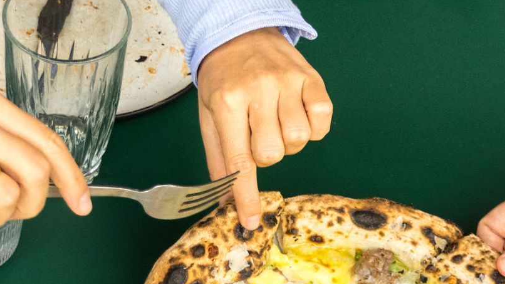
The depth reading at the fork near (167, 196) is 110.4 cm.
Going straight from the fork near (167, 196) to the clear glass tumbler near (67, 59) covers 14.0 cm.
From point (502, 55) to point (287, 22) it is 25.5 cm.
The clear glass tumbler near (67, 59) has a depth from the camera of 117.9 cm.
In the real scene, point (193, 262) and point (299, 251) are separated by 8.9 cm, point to point.
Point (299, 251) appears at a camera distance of 114.7 cm.
